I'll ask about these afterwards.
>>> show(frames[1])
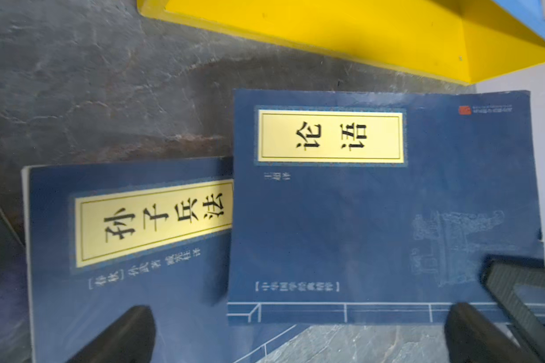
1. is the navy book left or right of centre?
right
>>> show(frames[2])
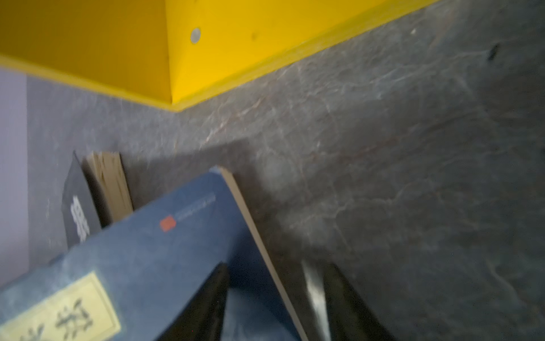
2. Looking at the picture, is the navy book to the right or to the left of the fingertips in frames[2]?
left
